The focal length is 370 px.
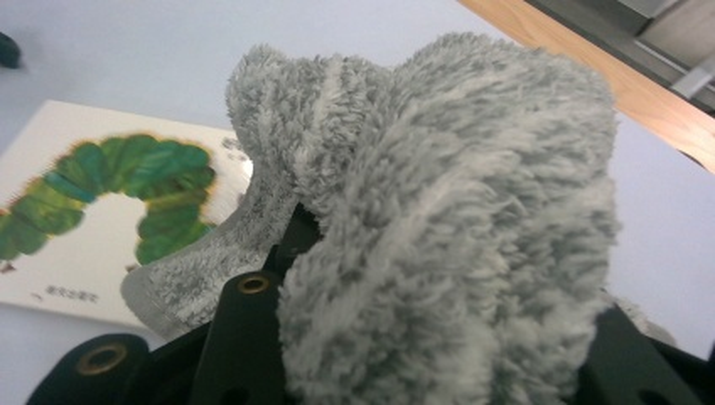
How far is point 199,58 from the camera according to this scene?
0.29 metres

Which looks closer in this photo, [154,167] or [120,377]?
[120,377]

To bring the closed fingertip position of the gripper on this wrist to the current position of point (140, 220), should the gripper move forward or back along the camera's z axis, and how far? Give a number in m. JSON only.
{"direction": "forward", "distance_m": 0.095}

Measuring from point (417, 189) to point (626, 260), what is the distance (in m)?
0.23

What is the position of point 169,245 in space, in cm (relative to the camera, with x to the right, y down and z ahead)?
(-10.3, 2.4, 20.1)

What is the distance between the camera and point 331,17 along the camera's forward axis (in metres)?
0.33

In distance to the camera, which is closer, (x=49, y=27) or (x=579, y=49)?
(x=49, y=27)

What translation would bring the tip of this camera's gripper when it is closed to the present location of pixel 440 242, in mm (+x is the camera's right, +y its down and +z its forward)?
(4, 0, -56)

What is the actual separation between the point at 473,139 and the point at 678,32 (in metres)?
1.91

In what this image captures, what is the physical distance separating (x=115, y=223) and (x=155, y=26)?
19.4cm

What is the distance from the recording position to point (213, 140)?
238 millimetres

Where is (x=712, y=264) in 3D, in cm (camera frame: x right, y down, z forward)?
(22.6, 3.9, 23.2)

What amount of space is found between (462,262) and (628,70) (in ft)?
1.36

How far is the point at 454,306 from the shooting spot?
0.177 ft

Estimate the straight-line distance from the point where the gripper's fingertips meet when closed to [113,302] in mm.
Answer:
159

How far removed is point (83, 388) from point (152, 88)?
27.0 cm

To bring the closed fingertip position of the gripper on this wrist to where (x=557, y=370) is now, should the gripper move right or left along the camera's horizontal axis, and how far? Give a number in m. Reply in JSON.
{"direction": "right", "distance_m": 0.021}

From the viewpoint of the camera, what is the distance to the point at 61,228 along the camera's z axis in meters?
0.20

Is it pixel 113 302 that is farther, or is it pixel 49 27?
pixel 49 27

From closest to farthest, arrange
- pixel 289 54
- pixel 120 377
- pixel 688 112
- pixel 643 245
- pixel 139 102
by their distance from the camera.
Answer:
pixel 120 377, pixel 643 245, pixel 139 102, pixel 289 54, pixel 688 112

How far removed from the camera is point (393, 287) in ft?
0.18

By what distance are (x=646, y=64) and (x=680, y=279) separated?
150.7cm

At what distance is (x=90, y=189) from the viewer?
213 mm

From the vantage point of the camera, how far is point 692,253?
0.23 m

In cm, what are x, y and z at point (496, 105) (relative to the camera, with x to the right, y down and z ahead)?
(2.5, -1.7, 6.6)

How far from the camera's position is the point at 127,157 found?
0.23 metres

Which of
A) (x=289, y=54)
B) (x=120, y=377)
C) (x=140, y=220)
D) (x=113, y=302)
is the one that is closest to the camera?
(x=120, y=377)
